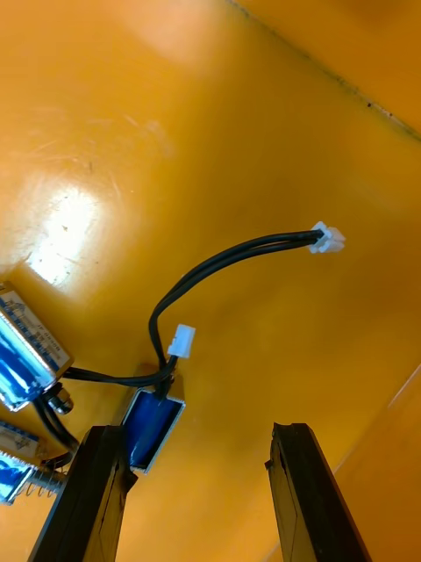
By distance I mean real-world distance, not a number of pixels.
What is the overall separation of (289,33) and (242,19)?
0.013 meters

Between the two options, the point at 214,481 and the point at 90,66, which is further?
the point at 214,481

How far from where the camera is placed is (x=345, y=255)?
0.346 feet

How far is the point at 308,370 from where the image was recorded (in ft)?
0.378

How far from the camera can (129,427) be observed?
10.9 cm

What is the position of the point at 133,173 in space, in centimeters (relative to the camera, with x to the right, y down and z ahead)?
(-1.9, -2.7, 9.4)

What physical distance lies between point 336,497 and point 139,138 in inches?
3.82

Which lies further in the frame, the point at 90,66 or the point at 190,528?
the point at 190,528

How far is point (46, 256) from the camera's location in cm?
9.8

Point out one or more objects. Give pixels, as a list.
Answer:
- black cable [232, 256]

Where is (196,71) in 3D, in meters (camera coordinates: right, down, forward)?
(-0.001, -0.052, 0.088)

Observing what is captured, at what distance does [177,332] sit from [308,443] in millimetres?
47

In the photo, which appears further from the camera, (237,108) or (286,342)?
(286,342)

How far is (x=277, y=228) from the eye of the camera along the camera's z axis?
10.1cm

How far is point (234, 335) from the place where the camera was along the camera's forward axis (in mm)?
109

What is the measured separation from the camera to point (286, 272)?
4.14 inches

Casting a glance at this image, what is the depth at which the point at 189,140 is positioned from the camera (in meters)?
0.093

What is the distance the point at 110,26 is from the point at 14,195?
4.9cm
